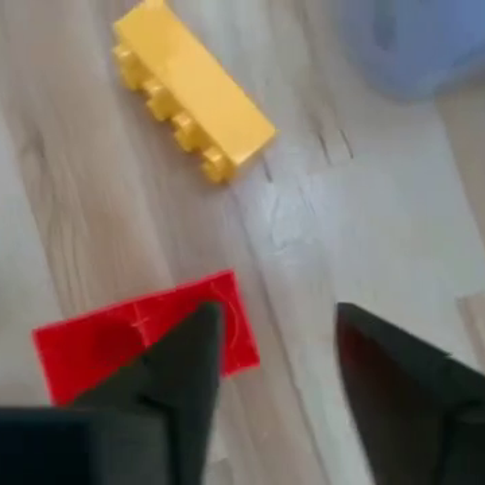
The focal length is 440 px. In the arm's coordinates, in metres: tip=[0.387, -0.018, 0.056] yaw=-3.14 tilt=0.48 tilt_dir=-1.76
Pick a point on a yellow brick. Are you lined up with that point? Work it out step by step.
Yellow brick: pixel (194, 88)
Spot straight below the gripper: (249, 309)
Gap right in the picture ≈ -0.023 m
Gap up in the picture ≈ 0.075 m
Picture right, in the arm's axes = (cos(yaw), sin(yaw)) = (cos(-3.14), sin(-3.14)) = (-1.000, -0.002)
Picture up, in the arm's axes = (-sin(yaw), cos(yaw)) = (0.002, -1.000)
Move = gap right × picture right + gap up × picture up = -0.023 × (-1.000, -0.002) + 0.075 × (0.002, -1.000) = (0.023, -0.075) m
New position = tip + move = (0.387, -0.018) + (0.023, -0.075) = (0.410, -0.093) m
Distance to move = √(0.023² + (-0.075)²) = 0.078 m
Lined up (within 0.02 m)? 0.078 ≥ 0.02, so no
